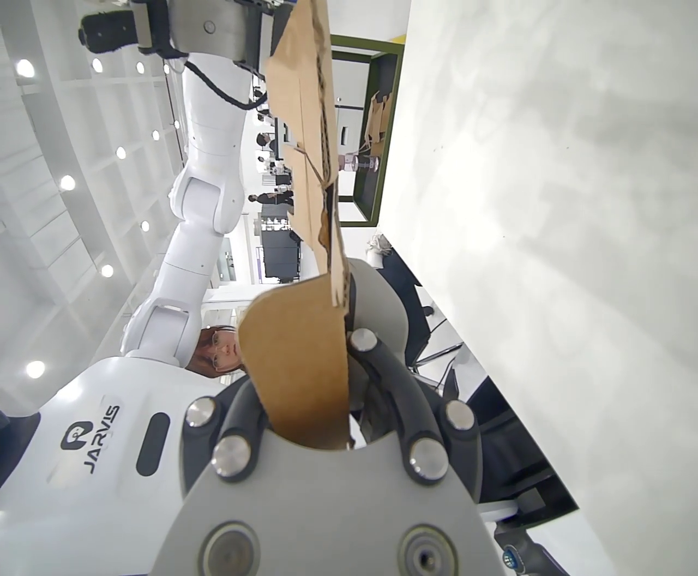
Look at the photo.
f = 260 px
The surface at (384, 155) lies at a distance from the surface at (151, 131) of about six hundred ninety-five centimetres.
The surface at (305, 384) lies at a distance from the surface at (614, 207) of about twenty-nine centimetres.
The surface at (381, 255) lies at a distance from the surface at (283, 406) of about eighty-eight centimetres.
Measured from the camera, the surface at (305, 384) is seven centimetres away.
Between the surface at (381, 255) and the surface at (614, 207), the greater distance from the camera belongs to the surface at (381, 255).
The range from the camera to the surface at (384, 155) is ninety-eight centimetres.
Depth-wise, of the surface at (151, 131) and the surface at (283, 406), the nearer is the surface at (283, 406).
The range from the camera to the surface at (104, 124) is four hundred fifty centimetres.
